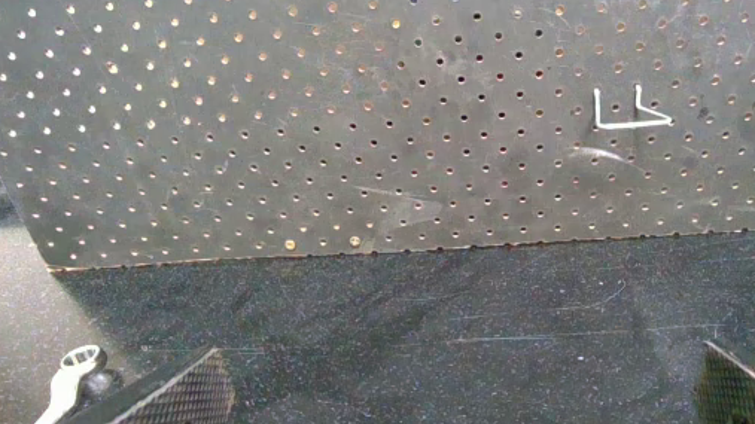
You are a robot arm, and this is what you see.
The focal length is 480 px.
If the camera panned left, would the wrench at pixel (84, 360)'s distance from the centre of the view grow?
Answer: no
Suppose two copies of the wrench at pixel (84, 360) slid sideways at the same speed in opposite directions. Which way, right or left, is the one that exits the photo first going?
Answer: left
